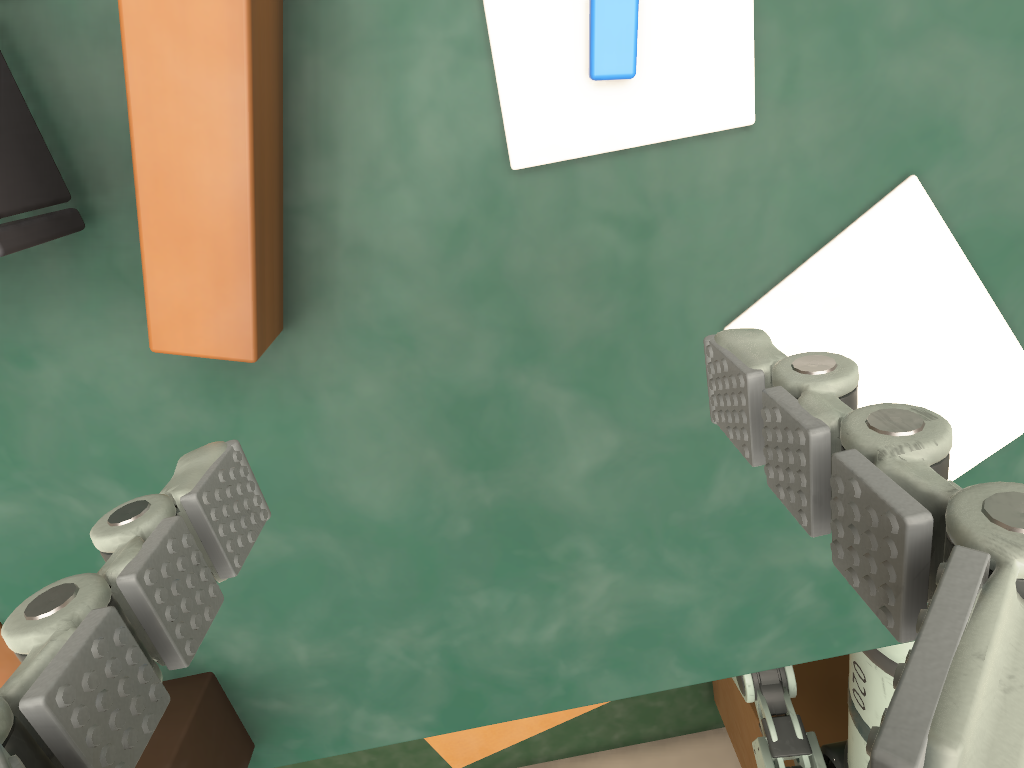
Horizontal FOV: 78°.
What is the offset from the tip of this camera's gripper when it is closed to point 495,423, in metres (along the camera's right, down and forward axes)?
(0.001, 0.005, 0.126)

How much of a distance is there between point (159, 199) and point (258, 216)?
0.029 m

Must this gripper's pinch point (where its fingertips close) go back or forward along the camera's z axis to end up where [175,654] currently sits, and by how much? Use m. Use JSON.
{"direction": "back", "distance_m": 0.036}

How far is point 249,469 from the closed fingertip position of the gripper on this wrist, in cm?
5.5

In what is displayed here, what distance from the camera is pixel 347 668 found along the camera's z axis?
1.077 ft

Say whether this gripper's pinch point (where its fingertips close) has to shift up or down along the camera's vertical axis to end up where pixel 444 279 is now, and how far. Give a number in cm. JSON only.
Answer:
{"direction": "up", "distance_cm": 5.3}

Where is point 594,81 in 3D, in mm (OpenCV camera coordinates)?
(29, -105, 219)

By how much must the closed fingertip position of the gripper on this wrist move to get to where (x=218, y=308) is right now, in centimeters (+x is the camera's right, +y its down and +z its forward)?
(-9.0, -3.7, 6.2)

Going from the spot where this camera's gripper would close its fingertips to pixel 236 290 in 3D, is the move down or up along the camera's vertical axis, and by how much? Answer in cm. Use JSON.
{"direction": "up", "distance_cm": 4.3}

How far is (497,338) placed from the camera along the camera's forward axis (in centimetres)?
25.9

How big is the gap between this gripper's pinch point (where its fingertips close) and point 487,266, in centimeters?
11.3

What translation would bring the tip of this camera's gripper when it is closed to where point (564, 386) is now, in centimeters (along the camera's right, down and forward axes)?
(3.0, -1.1, 12.0)

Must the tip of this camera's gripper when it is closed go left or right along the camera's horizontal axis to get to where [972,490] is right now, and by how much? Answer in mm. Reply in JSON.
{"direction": "right", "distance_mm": 67}

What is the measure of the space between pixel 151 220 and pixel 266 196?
0.035 metres

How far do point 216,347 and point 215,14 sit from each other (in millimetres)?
101

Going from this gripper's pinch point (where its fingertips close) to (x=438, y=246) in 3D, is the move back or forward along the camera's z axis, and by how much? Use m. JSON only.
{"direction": "forward", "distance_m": 0.093}

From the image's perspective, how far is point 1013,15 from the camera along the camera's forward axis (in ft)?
0.725

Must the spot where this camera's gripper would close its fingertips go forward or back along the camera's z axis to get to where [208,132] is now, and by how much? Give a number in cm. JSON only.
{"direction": "forward", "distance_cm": 4.0}

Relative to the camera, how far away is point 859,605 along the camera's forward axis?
0.331 meters

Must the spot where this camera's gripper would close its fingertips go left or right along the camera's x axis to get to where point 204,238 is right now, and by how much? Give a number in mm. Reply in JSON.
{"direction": "left", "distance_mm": 90}
